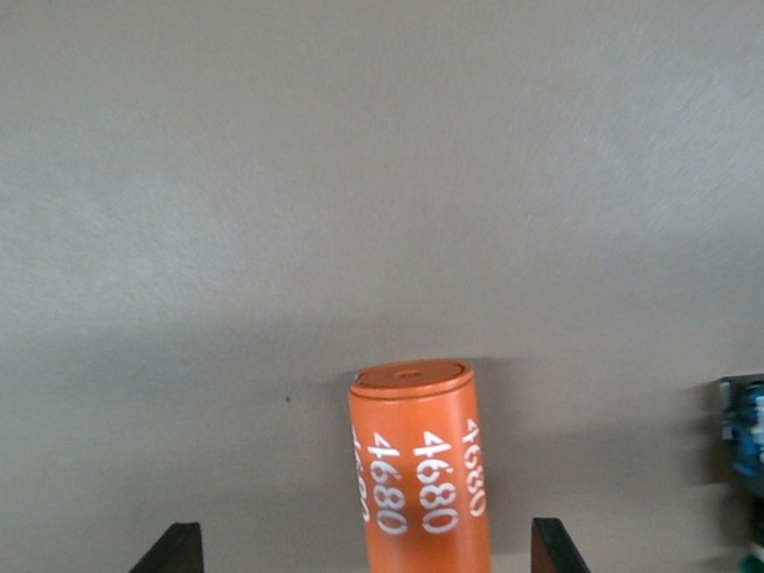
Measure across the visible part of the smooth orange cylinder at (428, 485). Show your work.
True size ≈ 4.4 cm
Endpoints: (359, 492), (484, 481)
Apparent size = sqrt((484 - 359)^2 + (492 - 481)^2) = 125 px
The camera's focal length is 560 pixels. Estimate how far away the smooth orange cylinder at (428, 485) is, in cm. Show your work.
Distance from the camera = focal length * true size / apparent size = 560 * 4.4 / 125 = 19.7 cm
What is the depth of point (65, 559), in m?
0.241
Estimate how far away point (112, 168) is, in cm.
22.0
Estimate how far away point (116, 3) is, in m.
0.212
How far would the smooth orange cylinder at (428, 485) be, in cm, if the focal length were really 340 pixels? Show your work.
Distance from the camera = focal length * true size / apparent size = 340 * 4.4 / 125 = 12.0 cm
